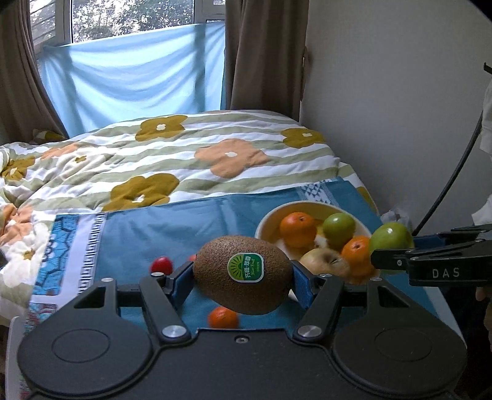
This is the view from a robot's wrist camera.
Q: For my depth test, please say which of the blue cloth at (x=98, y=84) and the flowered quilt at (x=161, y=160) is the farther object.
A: The blue cloth
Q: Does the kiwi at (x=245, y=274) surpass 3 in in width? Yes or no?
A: No
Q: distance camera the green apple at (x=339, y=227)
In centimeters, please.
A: About 33 cm
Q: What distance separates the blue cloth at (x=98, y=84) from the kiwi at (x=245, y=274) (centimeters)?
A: About 165 cm
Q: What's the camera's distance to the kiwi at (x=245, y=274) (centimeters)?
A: About 12 cm
